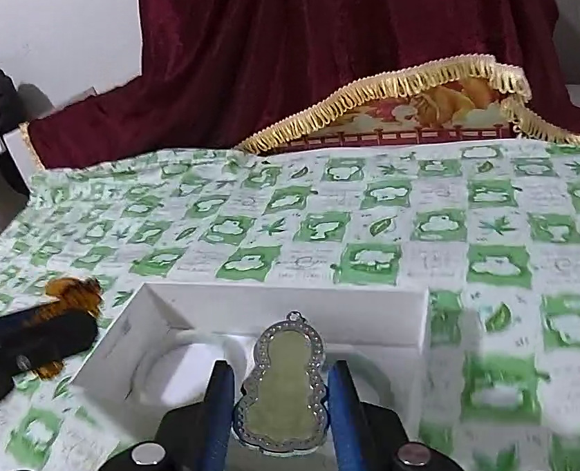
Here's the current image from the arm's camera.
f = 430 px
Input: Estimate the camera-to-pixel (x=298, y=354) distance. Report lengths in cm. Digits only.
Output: 13.7
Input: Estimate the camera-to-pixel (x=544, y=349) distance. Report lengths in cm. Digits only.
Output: 20.0
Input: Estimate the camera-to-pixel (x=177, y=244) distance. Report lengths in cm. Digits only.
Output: 39.6
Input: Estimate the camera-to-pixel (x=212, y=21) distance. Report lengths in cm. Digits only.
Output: 43.2
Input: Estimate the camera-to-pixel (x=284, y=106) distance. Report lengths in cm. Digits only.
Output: 48.4
